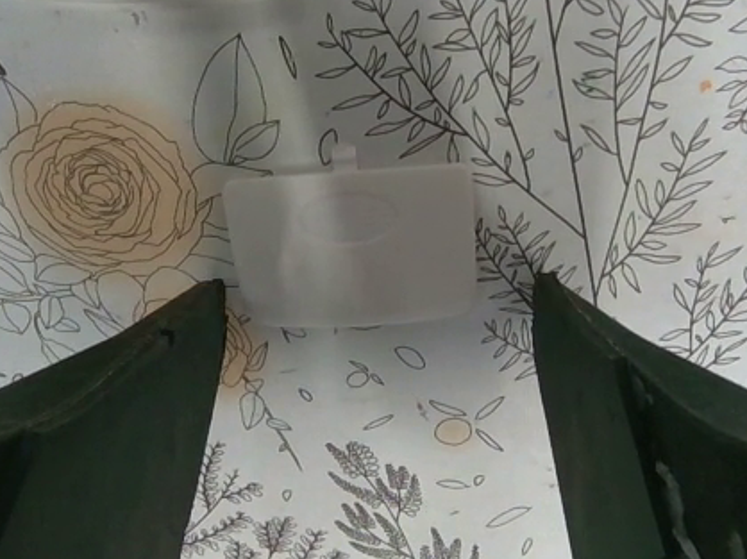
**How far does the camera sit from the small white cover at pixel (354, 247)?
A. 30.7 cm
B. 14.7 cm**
B

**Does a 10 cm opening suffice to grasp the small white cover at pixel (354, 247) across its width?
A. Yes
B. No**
A

